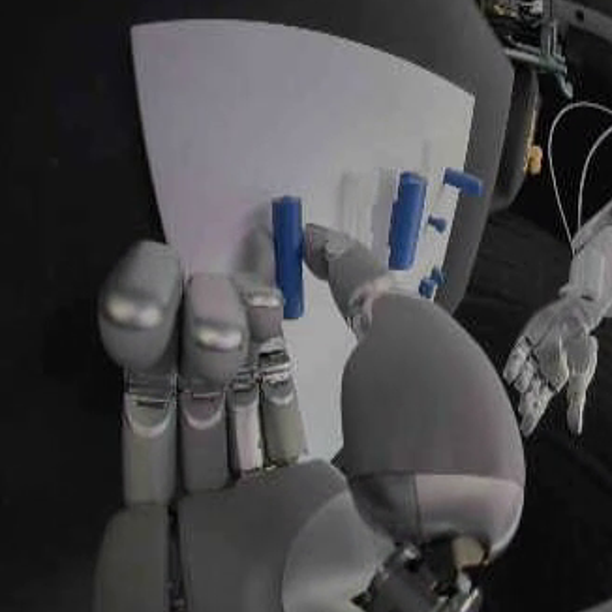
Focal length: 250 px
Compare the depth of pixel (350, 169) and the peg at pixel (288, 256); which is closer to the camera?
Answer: The peg at pixel (288, 256)
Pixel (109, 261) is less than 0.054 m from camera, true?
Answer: No
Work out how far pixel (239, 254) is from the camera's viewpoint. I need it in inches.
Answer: 5.0 in
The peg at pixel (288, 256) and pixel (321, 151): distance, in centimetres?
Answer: 5.5 cm
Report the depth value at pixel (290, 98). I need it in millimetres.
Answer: 110 mm
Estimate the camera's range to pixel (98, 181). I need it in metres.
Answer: 0.073 m
